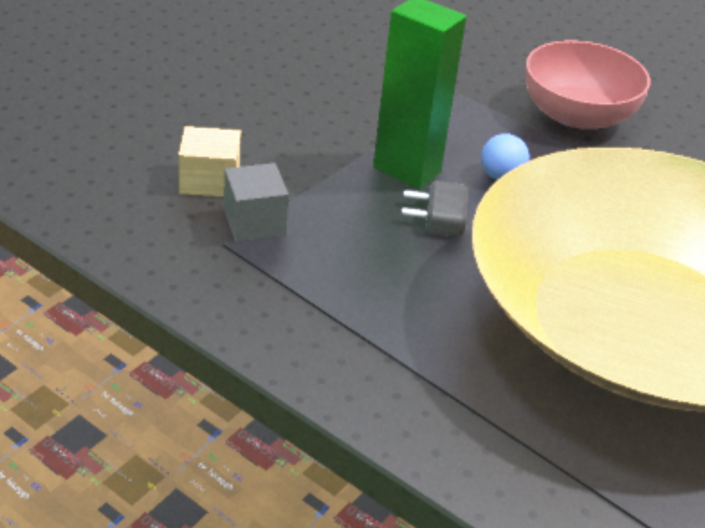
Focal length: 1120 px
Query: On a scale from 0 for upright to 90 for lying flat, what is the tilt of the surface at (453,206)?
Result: 88°.
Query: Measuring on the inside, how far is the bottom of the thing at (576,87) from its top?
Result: 3.1 cm.
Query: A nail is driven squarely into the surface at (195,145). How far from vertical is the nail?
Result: 0°.
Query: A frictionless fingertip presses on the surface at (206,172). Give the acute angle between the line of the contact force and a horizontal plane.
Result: 0°.
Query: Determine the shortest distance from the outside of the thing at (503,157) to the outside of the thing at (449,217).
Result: 2.8 cm.
